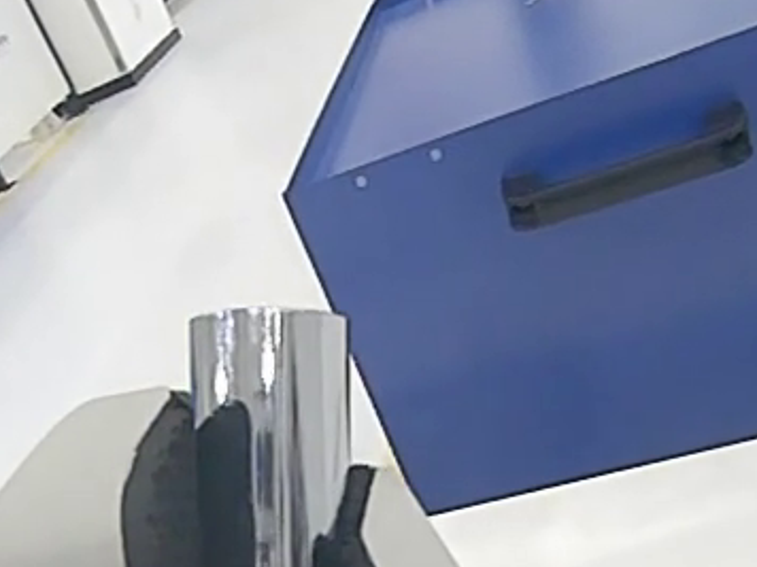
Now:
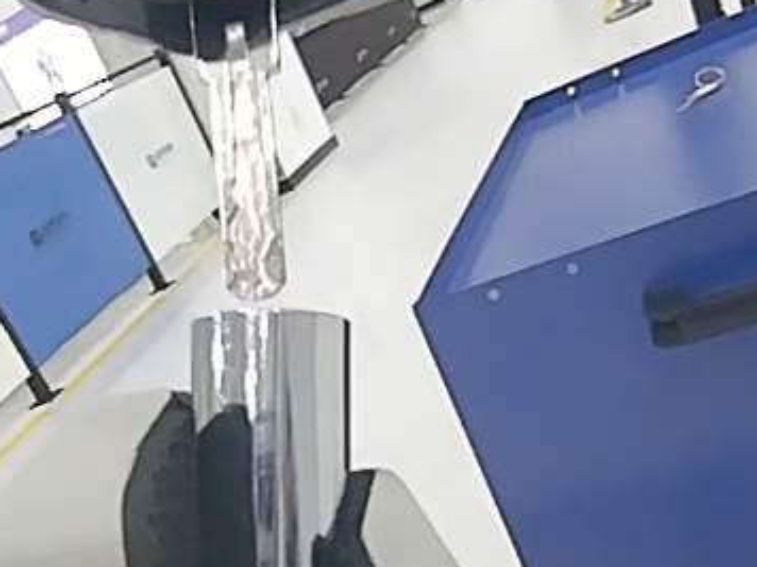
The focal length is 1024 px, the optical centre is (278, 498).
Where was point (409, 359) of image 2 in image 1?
[280, 250]
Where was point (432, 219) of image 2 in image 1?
[291, 111]
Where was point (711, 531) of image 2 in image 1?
[562, 408]
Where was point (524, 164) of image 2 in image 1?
[380, 54]
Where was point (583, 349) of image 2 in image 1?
[444, 235]
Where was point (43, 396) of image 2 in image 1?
out of view
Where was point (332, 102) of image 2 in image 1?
out of view
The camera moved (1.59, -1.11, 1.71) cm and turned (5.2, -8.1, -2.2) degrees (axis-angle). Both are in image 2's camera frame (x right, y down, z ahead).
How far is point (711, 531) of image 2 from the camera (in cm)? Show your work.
Same point in image 1: (562, 408)
Lens distortion: small
Without the rotation = (562, 408) rotated by (-5.2, 8.1, 2.2) degrees = (726, 513)
Shift in y = 513 - 531 = -18 px
Pixels from centre = 513 - 498 = 15 px
Depth = (focal length * move down - pixels from centre * move ahead) / shift = (1024 * (-1.11) - 15 * 1.71) / (-18) = (-1136.64 - 25.65) / (-18) = -1162.29 / (-18) = 64.6 cm
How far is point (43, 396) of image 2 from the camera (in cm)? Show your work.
Same point in image 1: out of view, so can't triangulate
Depth by eye ~ 466.2 cm
